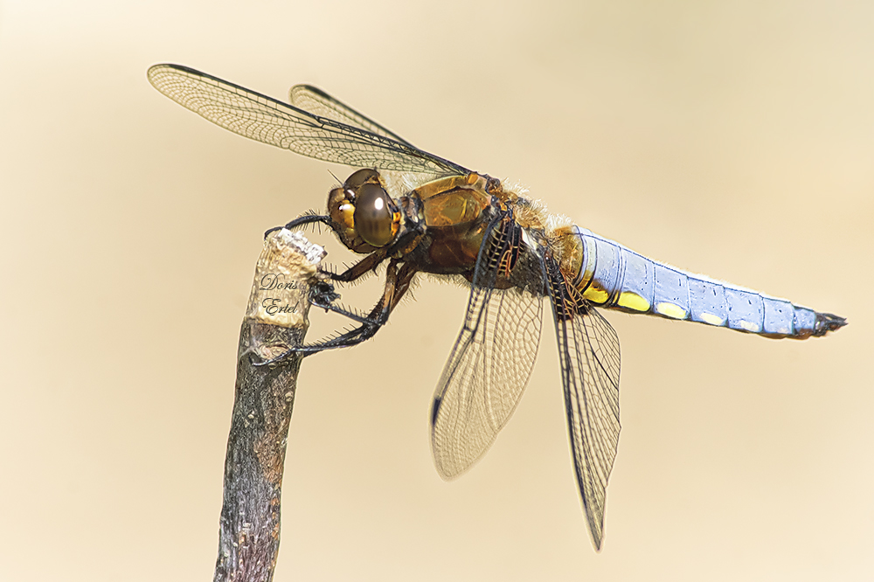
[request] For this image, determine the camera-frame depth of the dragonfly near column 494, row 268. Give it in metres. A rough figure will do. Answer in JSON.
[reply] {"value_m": 0.07}
